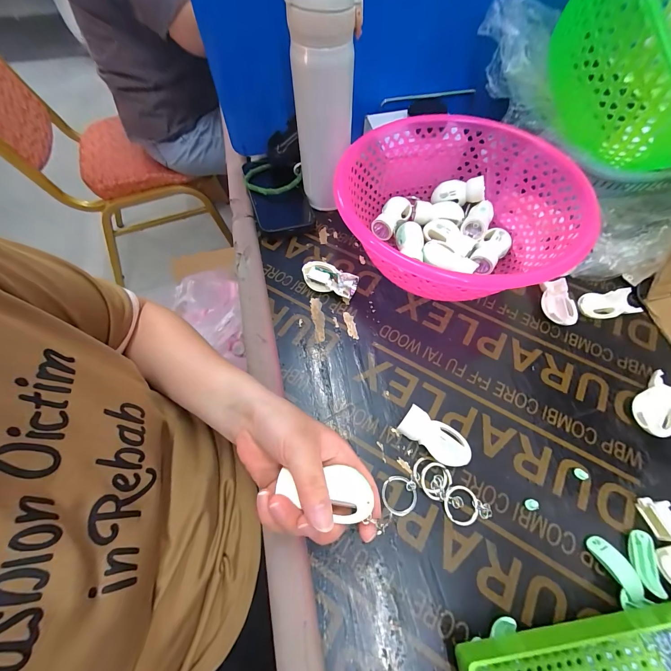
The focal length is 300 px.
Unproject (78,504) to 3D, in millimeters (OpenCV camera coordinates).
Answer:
(-162, 106, 190)

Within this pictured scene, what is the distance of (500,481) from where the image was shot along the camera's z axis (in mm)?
267

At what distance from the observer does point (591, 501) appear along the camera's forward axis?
25.7cm

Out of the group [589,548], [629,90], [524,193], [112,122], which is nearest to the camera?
[589,548]

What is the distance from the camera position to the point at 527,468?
27.2cm

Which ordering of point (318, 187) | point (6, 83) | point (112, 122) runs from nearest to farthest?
1. point (318, 187)
2. point (6, 83)
3. point (112, 122)

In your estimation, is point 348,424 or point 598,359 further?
point 598,359

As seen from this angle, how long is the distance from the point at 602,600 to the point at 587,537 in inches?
1.56

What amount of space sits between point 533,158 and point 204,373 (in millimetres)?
433

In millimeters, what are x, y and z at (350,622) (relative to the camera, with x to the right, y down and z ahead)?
(11, 211, 222)

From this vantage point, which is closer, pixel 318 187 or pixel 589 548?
pixel 589 548

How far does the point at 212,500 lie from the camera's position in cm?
28.3

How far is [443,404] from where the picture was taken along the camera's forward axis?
0.30 m

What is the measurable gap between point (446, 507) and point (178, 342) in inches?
12.15

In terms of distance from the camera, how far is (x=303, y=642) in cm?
21.1

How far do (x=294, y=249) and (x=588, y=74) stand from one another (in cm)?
33.9

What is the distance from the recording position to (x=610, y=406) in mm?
298

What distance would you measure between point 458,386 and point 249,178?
0.39 meters

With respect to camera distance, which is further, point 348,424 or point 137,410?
point 348,424

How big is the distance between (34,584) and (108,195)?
1.04m

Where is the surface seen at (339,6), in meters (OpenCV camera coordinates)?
(0.004, -0.281, 0.258)

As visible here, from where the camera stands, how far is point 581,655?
0.670 feet

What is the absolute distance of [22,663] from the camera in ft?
0.47
